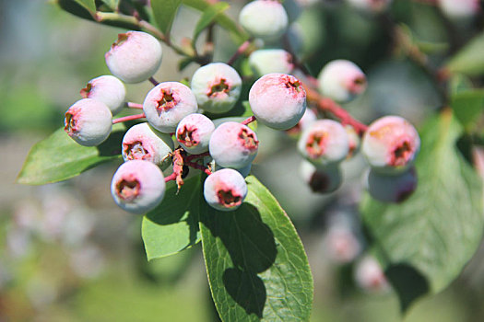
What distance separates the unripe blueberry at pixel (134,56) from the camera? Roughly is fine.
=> That's 14cm.
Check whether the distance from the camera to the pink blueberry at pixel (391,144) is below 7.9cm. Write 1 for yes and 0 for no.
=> 0
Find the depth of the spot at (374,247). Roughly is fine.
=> Maybe 20cm.
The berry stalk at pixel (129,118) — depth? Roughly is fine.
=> I'd say 14cm.
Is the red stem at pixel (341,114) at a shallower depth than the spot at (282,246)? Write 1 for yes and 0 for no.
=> 0
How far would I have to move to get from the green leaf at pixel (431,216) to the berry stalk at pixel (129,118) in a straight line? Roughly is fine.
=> Best guess: 10cm.
